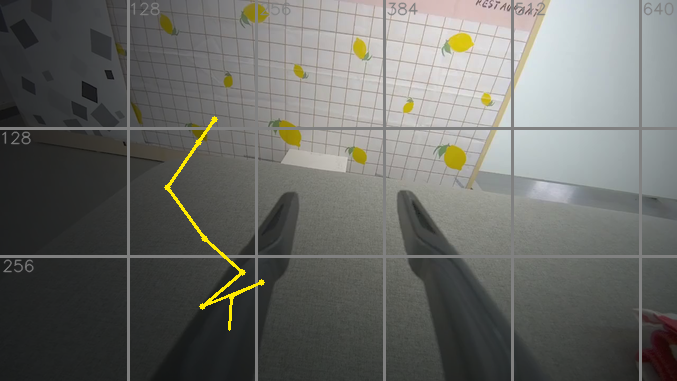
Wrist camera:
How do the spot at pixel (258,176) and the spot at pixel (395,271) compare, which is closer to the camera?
The spot at pixel (395,271) is closest.
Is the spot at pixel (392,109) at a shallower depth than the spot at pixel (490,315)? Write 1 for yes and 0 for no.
0
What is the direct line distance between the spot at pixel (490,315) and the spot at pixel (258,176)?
It's about 37.7 centimeters.
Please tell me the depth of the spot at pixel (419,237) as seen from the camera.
I'd say 9.4 centimeters.
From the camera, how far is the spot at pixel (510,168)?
Maybe 109.6 centimeters.
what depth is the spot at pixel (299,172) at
Close to 42.4 centimeters.
